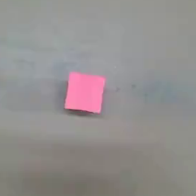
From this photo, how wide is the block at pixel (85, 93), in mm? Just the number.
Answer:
61
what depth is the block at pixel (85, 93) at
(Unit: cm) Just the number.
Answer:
45
